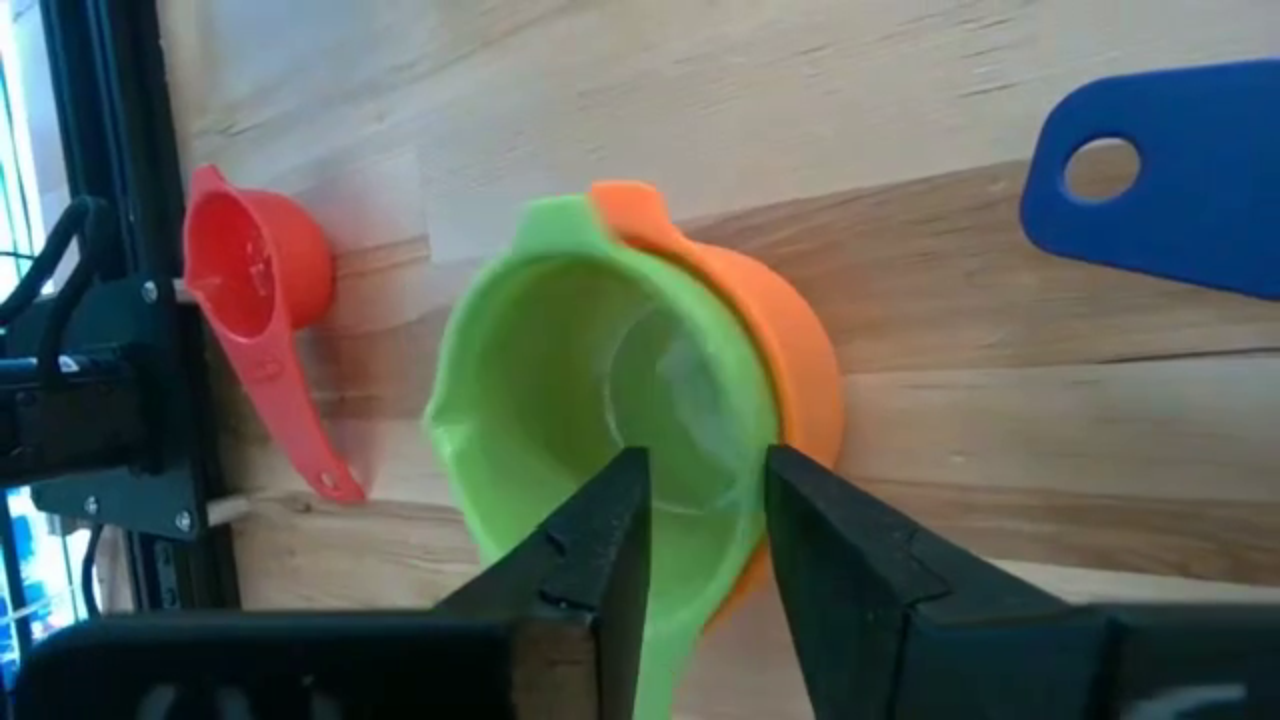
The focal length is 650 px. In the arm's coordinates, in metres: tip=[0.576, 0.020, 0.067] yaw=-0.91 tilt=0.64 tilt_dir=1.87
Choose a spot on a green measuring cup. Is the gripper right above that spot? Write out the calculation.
Green measuring cup: at (603, 361)
Where the gripper would land: (825, 415)
Offset right in the image ≈ -0.053 m
Offset up in the image ≈ 0.010 m
Image right, in the arm's axes = (cos(yaw), sin(yaw)) = (cos(-0.91), sin(-0.91)) = (0.614, -0.790)
Image up, in the arm's axes = (-sin(yaw), cos(yaw)) = (0.790, 0.614)
Move = offset right × image right + offset up × image up = -0.053 × (0.614, -0.790) + 0.010 × (0.790, 0.614) = (-0.025, 0.048) m
New position = tip + move = (0.576, 0.020) + (-0.025, 0.048) = (0.551, 0.068) m
Length of the move = √((-0.025)² + 0.048²) = 0.054 m
Lined up (within 0.02 m)? 0.054 ≥ 0.02, so no
